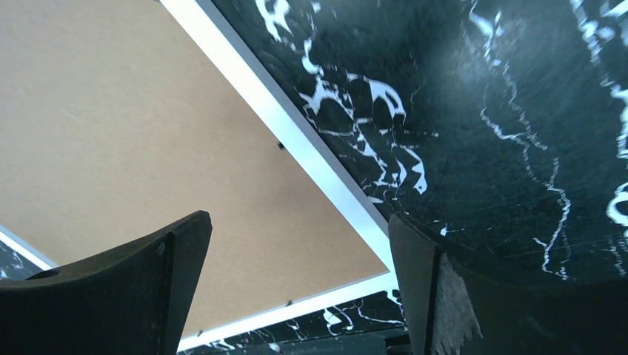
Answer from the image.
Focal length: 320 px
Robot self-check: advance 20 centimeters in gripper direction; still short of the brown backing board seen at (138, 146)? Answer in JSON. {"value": false}
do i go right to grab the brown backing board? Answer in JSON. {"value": false}
